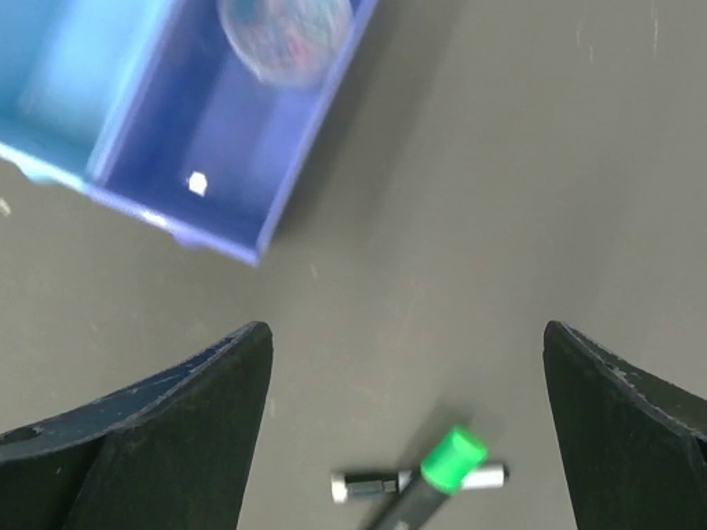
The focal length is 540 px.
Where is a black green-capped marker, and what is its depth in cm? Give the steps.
Location: (462, 451)
Endpoints: (406, 487), (435, 511)
Size in pixels = sqrt((435 - 406)^2 + (511 - 487)^2) = 38 px
Real size ≈ 2.2 cm
Depth = focal length * real size / size in pixels = 540 * 2.2 / 38 = 31.3 cm
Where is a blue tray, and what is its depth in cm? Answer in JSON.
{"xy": [93, 57], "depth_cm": 28.6}
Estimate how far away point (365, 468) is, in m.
0.337
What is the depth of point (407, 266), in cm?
32.7
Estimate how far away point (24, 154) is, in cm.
22.2
